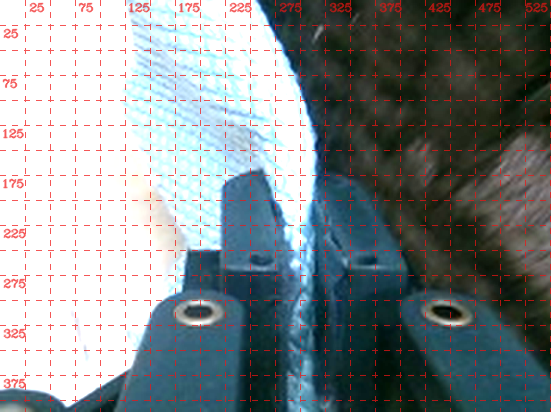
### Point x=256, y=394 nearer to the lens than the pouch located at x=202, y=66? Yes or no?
Yes

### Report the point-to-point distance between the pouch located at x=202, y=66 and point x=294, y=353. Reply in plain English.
The distance is about 5.1 cm.

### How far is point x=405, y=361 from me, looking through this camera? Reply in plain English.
Looks like 7.2 cm.

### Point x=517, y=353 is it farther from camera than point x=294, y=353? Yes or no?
No

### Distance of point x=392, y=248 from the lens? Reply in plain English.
The camera is 8.4 cm from point x=392, y=248.

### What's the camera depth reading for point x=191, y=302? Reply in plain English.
Depth: 7.4 cm.

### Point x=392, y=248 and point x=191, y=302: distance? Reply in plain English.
Best guess: 2.9 cm.

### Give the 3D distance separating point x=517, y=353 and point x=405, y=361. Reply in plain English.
1.2 cm

